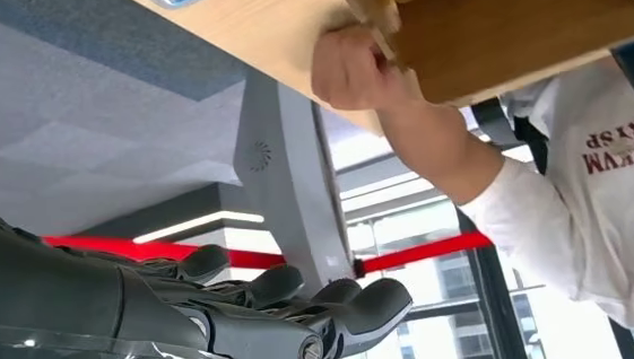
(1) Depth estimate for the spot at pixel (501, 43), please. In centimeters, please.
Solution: 23.0
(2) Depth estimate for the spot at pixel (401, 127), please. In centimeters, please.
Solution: 57.4
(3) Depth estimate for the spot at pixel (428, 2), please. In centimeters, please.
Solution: 25.3
